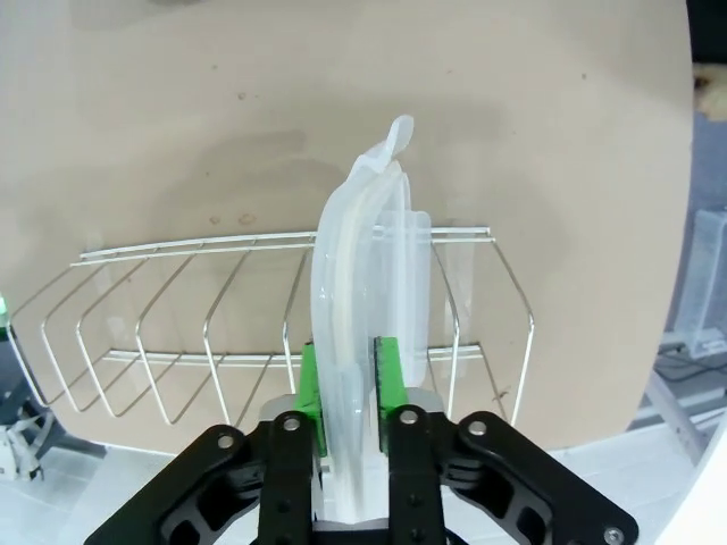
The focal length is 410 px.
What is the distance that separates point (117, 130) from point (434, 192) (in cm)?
22.3

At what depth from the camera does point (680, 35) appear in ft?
0.60

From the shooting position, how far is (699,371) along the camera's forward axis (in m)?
1.36

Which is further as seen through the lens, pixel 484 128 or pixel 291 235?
pixel 291 235

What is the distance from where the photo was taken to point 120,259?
26.8 cm

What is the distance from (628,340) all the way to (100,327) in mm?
420

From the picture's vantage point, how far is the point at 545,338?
26.5 centimetres

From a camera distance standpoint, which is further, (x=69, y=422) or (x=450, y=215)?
(x=69, y=422)

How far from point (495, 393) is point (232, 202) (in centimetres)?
22.5

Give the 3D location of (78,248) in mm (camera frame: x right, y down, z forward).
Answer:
(-233, -26, 274)

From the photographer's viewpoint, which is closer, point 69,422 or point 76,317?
point 76,317

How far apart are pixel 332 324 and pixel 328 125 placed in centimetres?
15.1

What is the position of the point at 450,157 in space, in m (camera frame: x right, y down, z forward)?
(0.048, -0.072, 0.231)

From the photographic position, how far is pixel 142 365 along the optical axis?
30.5 centimetres

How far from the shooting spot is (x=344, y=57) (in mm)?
217

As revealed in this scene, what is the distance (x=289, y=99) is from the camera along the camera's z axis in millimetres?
228

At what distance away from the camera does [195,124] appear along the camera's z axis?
23.7 cm
